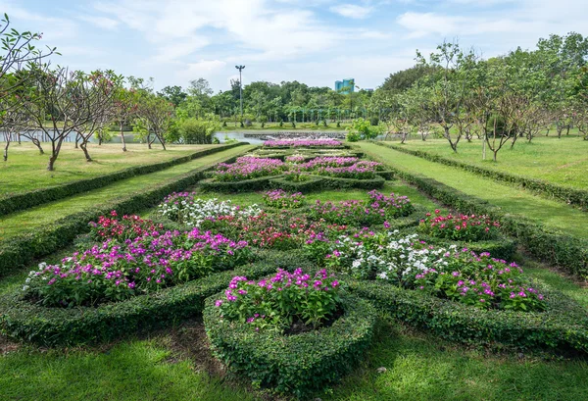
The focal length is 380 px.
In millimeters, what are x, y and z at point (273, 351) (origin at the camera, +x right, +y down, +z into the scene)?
(-159, 1192, 2965)

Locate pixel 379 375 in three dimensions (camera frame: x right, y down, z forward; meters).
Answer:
(0.72, 1.46, 3.14)

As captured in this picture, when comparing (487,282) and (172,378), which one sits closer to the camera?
(172,378)

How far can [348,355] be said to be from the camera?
10.1 feet

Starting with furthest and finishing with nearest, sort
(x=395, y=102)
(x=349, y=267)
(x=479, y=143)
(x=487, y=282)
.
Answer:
(x=395, y=102) → (x=479, y=143) → (x=349, y=267) → (x=487, y=282)

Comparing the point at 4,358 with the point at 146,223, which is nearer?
the point at 4,358

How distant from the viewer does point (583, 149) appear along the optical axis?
20609 mm

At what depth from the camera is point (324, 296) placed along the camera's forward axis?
354 centimetres

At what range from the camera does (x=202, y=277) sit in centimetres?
433

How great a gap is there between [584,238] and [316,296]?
482 centimetres

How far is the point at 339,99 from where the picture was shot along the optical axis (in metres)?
74.7

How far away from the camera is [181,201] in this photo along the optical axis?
7781mm

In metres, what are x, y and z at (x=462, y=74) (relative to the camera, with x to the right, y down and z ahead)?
(9.25, -6.96, 20.66)

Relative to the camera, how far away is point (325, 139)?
26.7m

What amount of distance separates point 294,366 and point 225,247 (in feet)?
7.90

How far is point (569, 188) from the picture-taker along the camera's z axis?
8.66 m

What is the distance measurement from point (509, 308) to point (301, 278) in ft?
6.72

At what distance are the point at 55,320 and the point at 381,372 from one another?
295cm

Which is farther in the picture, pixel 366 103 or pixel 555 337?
pixel 366 103

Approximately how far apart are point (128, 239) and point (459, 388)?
14.9ft

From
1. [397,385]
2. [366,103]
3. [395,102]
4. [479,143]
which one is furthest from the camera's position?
[366,103]

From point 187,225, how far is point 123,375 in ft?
11.6

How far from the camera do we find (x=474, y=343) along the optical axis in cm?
344
